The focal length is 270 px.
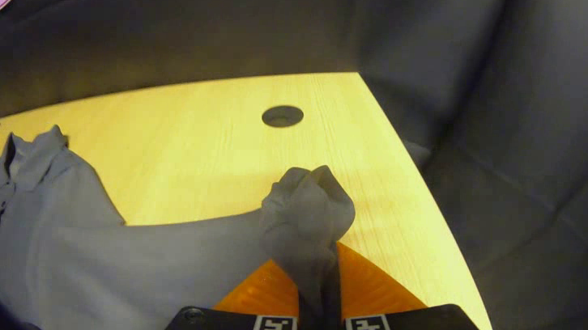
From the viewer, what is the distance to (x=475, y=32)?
0.921 feet

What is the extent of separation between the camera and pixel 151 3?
0.827 ft

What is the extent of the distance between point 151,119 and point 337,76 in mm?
311

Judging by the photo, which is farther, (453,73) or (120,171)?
(453,73)

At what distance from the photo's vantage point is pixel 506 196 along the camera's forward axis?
0.29 meters

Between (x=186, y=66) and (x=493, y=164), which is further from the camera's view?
(x=186, y=66)

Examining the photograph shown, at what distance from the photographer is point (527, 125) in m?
0.24

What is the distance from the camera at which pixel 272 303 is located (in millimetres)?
90

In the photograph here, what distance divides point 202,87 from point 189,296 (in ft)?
1.19

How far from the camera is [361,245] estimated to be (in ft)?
0.63

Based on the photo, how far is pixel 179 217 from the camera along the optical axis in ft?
0.72

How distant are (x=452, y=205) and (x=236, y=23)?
49.6 centimetres

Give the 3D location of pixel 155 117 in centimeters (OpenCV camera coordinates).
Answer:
(-21.0, -7.4, 34.3)

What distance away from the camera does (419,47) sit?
331 mm

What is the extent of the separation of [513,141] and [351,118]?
0.25 m

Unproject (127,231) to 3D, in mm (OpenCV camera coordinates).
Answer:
(-149, 72, 191)

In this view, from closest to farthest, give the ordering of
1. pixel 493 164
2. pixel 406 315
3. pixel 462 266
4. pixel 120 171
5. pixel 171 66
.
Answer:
pixel 406 315 → pixel 462 266 → pixel 120 171 → pixel 493 164 → pixel 171 66

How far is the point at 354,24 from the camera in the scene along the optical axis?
323 millimetres

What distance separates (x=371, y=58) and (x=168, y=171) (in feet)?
1.16

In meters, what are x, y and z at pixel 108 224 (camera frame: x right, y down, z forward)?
(-0.179, 0.071, 0.198)

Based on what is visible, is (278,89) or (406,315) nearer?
(406,315)

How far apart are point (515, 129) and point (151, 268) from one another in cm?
45.6

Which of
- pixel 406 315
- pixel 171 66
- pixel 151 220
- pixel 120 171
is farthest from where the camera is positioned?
pixel 171 66
